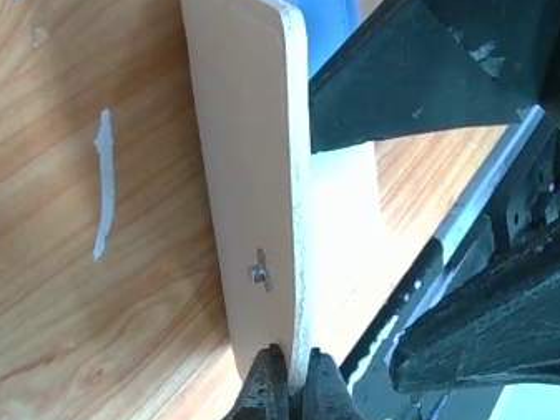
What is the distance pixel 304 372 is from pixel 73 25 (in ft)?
0.294

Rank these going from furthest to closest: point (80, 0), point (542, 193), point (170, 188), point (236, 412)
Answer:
point (542, 193) > point (170, 188) > point (80, 0) > point (236, 412)

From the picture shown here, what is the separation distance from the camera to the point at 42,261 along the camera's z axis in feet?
0.508

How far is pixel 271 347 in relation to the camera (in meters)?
0.142

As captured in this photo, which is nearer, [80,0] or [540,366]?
[540,366]

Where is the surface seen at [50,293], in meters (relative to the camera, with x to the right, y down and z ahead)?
(-0.050, 0.018, 0.157)

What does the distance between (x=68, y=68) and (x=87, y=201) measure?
2.9cm

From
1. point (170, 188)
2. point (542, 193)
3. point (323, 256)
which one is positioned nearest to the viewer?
point (170, 188)

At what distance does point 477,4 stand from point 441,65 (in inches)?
0.67

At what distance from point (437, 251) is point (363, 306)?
0.208ft

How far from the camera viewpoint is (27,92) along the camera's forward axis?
5.92 inches

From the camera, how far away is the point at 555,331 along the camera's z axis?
0.421 feet

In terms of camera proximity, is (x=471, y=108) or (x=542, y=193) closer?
(x=471, y=108)

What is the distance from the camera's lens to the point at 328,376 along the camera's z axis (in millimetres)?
124

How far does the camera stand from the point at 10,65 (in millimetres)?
147

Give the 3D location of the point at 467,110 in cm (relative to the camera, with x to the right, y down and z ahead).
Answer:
(5.2, -2.7, 19.9)

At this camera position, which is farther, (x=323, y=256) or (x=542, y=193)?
(x=542, y=193)

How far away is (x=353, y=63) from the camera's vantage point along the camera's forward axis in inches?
6.99

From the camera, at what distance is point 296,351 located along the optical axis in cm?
12.2

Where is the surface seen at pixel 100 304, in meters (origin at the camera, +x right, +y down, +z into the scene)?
(-0.042, 0.022, 0.167)

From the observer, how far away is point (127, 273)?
0.570 ft

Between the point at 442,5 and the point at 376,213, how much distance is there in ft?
0.343

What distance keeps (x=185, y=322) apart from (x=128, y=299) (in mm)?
21
